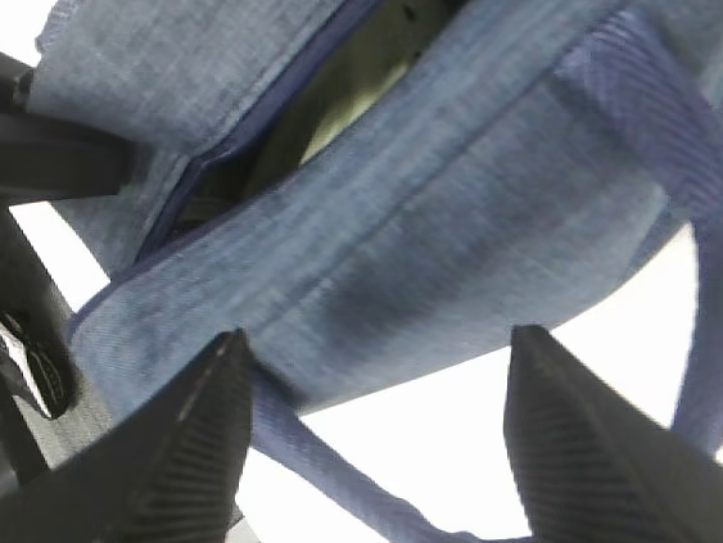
Of pixel 240,127 and pixel 596,379, the camera is closer to pixel 596,379.
Taking depth into account, pixel 136,3 and pixel 564,376 are 132 millimetres apart.
Pixel 136,3 has a depth from the camera of 154 millimetres.
The camera depth at pixel 290,523 is 371 millimetres.
The estimated depth of pixel 564,376 from the camera is 96 millimetres.
The z-distance from the camera to pixel 636,376 is 283 millimetres.
From the look of it, pixel 104,102 is 170 millimetres from the camera.
